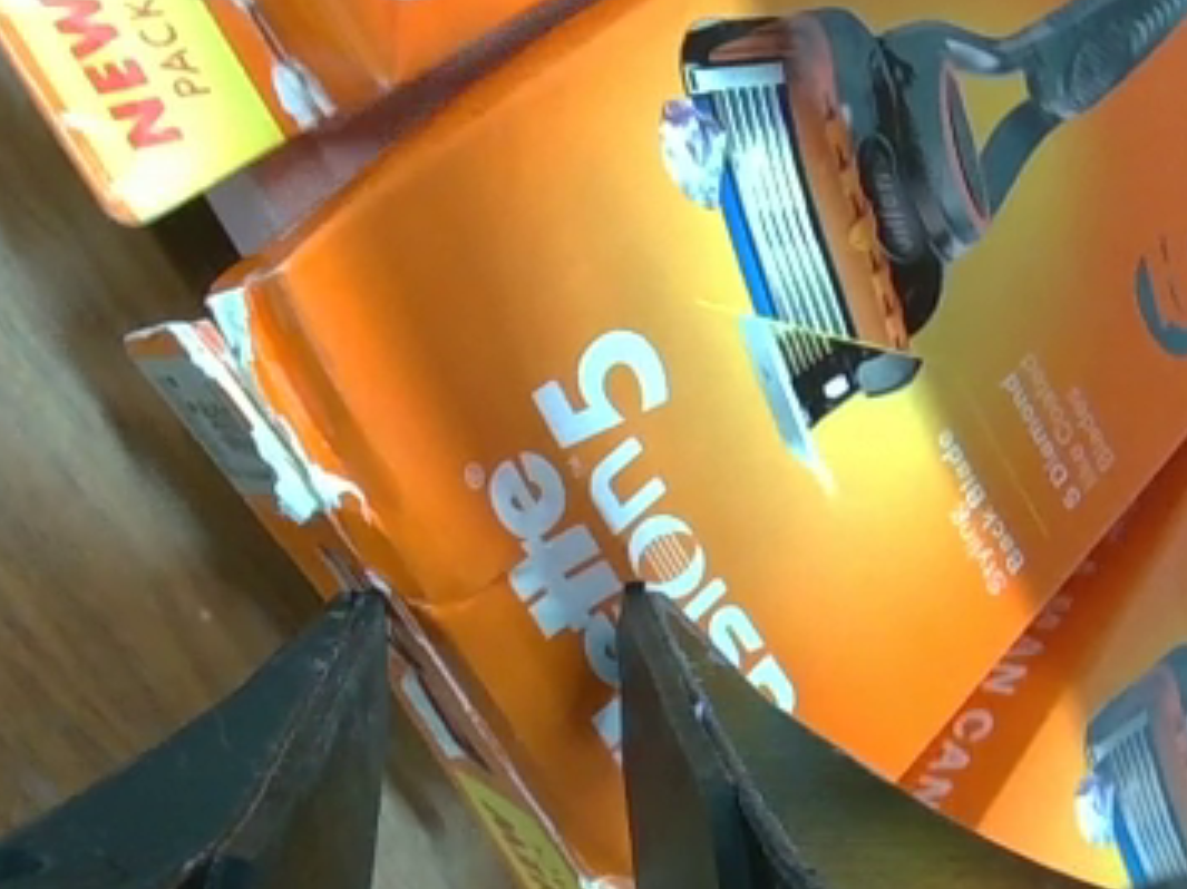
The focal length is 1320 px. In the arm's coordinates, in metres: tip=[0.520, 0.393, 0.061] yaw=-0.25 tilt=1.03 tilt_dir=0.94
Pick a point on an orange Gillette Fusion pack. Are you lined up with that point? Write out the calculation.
Orange Gillette Fusion pack: pixel (800, 305)
Going straight down, the gripper lands at: (499, 620)
Offset right in the image ~ 0.029 m
Offset up in the image ~ 0.036 m
Image right, in the arm's axes = (cos(yaw), sin(yaw)) = (cos(-0.25), sin(-0.25)) = (0.969, -0.247)
Image up, in the arm's axes = (-sin(yaw), cos(yaw)) = (0.247, 0.969)
Move = offset right * image right + offset up * image up = 0.029 * (0.969, -0.247) + 0.036 * (0.247, 0.969) = (0.037, 0.028) m
Goal = tip + move = (0.520, 0.393) + (0.037, 0.028) = (0.557, 0.421) m
Length of the move = sqrt(0.037**2 + 0.028**2) = 0.046 m
Lined up (within 0.02 m)? 0.046 >= 0.02, so no
